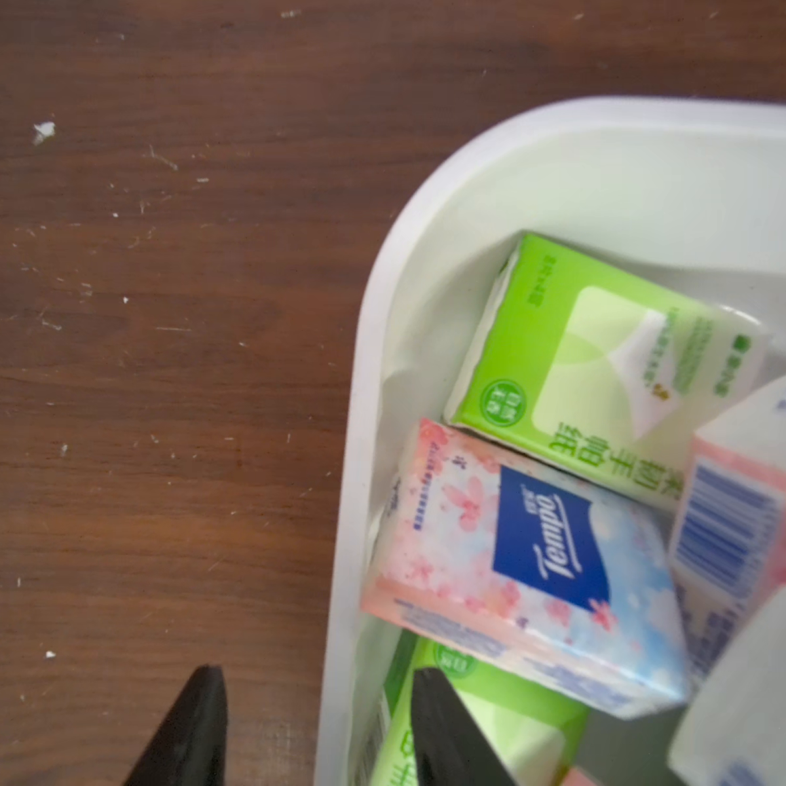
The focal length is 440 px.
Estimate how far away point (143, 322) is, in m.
0.16
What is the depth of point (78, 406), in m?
0.16
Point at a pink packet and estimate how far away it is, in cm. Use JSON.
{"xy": [536, 564], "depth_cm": 11.3}
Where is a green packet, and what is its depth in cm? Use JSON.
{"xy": [604, 368], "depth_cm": 13.1}
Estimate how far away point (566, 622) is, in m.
0.11
